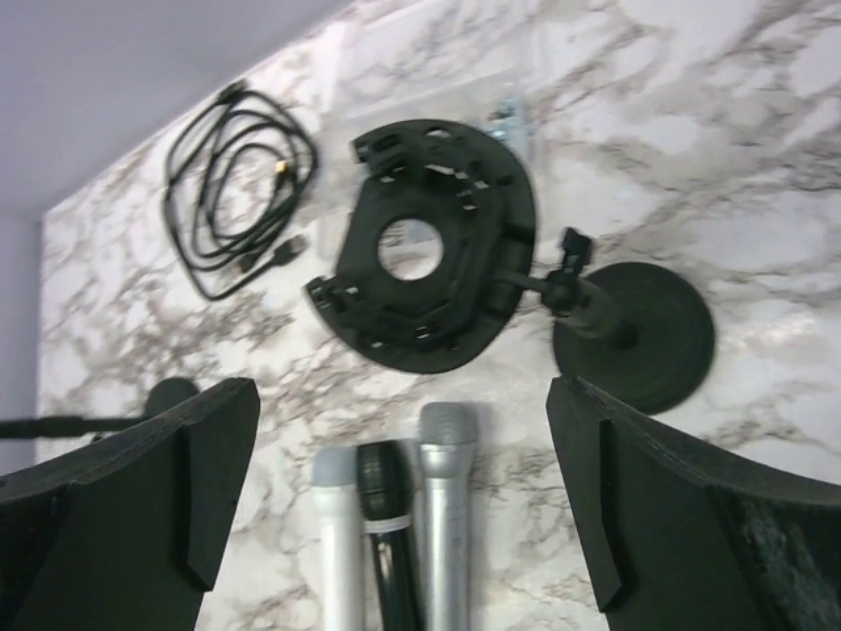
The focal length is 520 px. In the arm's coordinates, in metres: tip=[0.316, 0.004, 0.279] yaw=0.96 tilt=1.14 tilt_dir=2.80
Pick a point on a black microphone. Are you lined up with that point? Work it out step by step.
Black microphone: pixel (384, 479)
Where the gripper would land if lowered straight down: (602, 404)
Offset right in the picture ≈ -0.166 m
Offset up in the picture ≈ -0.055 m
Picture right, in the arm's axes = (cos(yaw), sin(yaw)) = (cos(0.96), sin(0.96)) = (0.574, 0.819)
Picture up, in the arm's axes = (-sin(yaw), cos(yaw)) = (-0.819, 0.574)
Move = offset right × picture right + offset up × picture up = -0.166 × (0.574, 0.819) + (-0.055) × (-0.819, 0.574) = (-0.050, -0.168) m
New position = tip + move = (0.316, 0.004) + (-0.050, -0.168) = (0.266, -0.164) m
Distance to move = √((-0.050)² + (-0.168)²) = 0.175 m
Lined up (within 0.02 m)? 0.175 ≥ 0.02, so no
